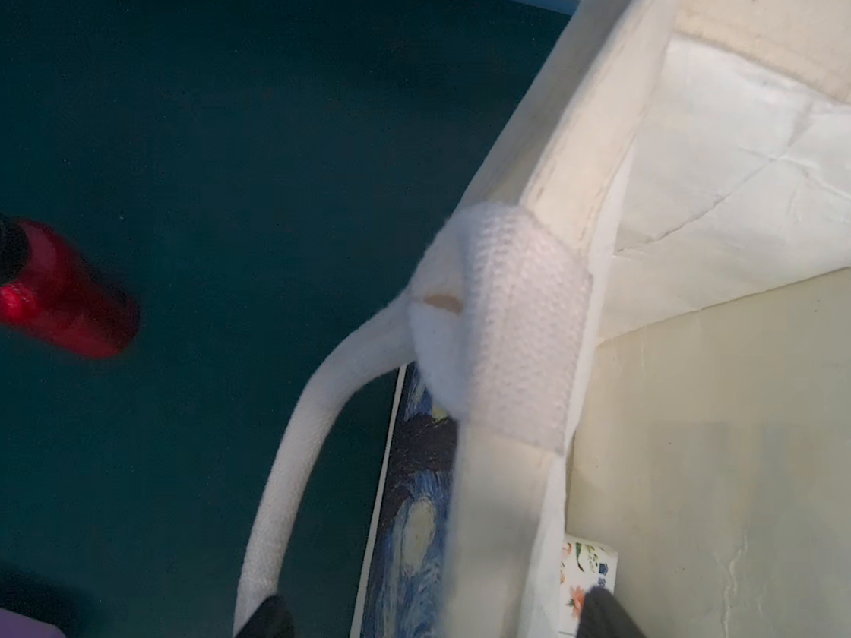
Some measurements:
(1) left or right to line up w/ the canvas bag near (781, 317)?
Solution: Right!
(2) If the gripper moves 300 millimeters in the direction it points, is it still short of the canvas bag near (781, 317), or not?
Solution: No
